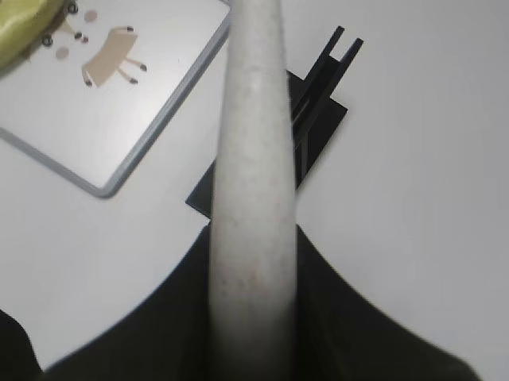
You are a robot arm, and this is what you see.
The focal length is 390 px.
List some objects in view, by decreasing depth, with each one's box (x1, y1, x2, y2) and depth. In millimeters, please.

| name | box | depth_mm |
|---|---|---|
| white tray | [0, 0, 229, 198] | 350 |
| yellow banana | [0, 0, 66, 70] | 327 |
| black rectangular holder | [186, 27, 363, 217] | 245 |

